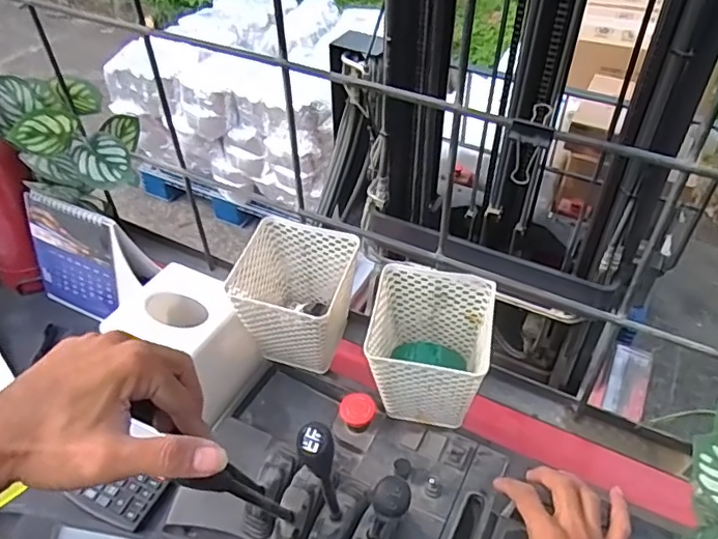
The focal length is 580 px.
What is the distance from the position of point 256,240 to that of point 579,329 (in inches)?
58.74

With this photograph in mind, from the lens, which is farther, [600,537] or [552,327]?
[552,327]

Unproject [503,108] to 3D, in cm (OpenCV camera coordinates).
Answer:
(40.5, -45.3, 161.5)

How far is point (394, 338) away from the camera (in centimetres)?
67.4

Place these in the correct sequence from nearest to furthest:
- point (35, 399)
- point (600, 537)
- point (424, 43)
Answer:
point (35, 399)
point (600, 537)
point (424, 43)

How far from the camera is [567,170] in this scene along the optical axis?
6.458ft

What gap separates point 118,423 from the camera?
350 mm

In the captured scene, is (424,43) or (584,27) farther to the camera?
(584,27)

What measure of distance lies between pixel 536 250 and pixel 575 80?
0.72 meters

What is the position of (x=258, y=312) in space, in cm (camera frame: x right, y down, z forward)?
(-10.5, 4.4, 61.9)

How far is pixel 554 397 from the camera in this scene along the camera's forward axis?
672 mm

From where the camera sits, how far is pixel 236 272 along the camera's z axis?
647 mm

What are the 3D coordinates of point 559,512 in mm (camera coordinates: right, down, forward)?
(179, 215, 519)

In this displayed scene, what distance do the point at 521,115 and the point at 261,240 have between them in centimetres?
108.7

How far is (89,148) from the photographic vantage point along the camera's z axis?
0.73m

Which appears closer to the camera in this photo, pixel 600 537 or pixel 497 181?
pixel 600 537

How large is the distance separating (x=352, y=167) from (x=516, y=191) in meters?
0.52

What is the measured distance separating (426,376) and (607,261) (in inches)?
46.39

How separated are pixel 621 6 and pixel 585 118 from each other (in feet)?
1.82

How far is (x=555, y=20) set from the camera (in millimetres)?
1322

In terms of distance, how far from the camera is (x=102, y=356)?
368 mm

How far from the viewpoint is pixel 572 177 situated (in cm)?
197.1

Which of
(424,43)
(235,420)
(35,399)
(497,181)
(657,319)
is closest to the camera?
(35,399)
